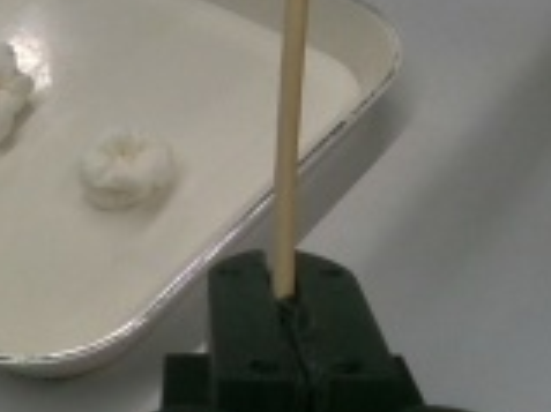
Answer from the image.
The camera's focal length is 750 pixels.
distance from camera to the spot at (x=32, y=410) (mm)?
Roughly 154 mm from the viewpoint.

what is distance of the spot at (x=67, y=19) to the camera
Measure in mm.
The spot at (x=67, y=19) sits about 246 mm away.

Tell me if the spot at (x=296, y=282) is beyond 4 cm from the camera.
Yes.

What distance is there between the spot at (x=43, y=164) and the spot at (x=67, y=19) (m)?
My estimate is 0.067 m.

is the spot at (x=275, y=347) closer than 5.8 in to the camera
Yes.

